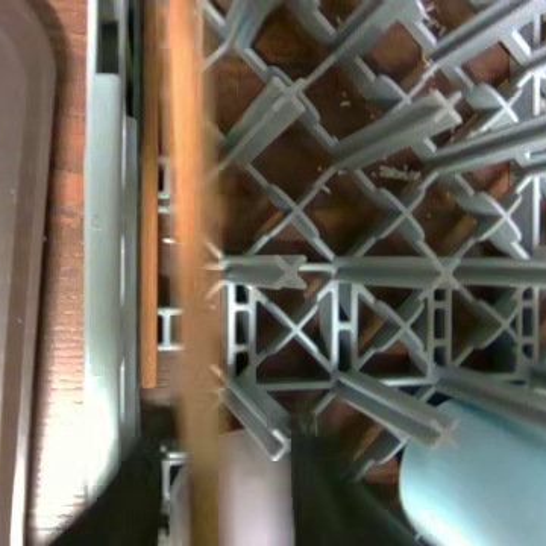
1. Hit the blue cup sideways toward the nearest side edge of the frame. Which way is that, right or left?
Right.
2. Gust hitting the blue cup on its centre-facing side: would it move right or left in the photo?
Right.
